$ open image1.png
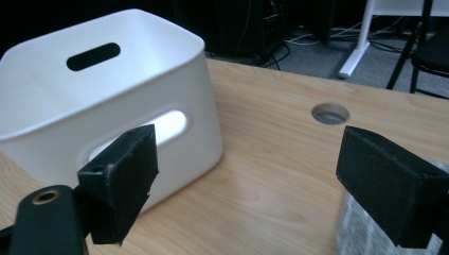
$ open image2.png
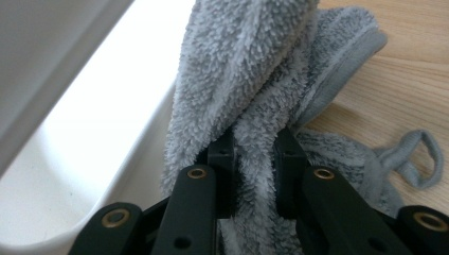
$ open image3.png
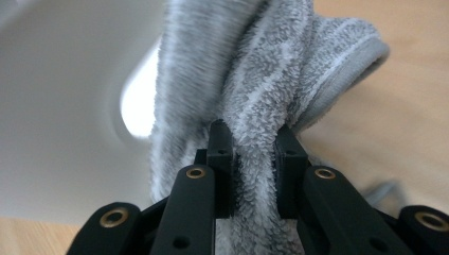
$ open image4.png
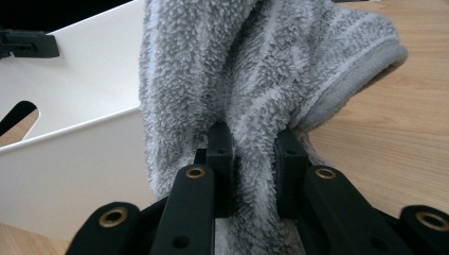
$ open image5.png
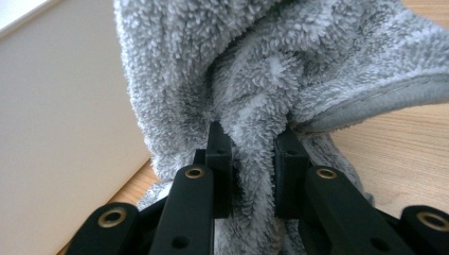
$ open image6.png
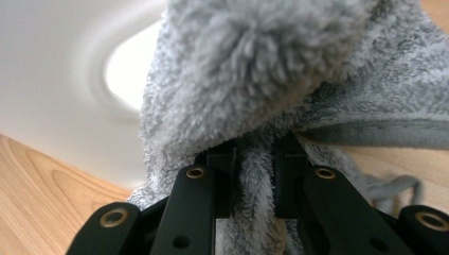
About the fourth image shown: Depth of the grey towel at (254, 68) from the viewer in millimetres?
87mm

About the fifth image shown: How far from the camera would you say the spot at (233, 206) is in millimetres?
83mm

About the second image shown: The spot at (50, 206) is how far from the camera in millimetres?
193mm

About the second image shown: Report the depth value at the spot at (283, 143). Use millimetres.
82mm

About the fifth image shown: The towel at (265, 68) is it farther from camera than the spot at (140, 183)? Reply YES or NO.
NO

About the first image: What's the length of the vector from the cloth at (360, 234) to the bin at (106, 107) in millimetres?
217mm

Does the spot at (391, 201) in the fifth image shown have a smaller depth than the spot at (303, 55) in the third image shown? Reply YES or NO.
NO

